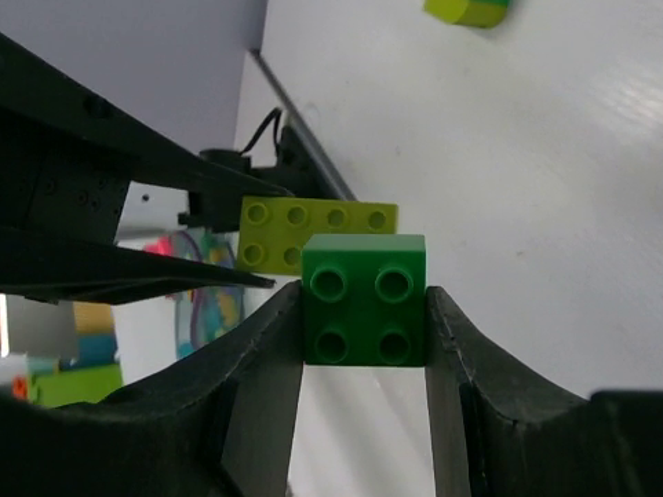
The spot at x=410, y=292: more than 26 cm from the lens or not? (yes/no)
no
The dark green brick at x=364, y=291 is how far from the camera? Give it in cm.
It's 14.0 cm away.
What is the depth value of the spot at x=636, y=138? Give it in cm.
The camera is 25.2 cm from the spot at x=636, y=138.
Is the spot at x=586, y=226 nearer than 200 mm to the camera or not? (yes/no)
no
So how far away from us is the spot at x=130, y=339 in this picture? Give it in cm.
That's 255.4 cm.
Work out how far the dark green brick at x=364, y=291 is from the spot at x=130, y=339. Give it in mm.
It's about 2610 mm.
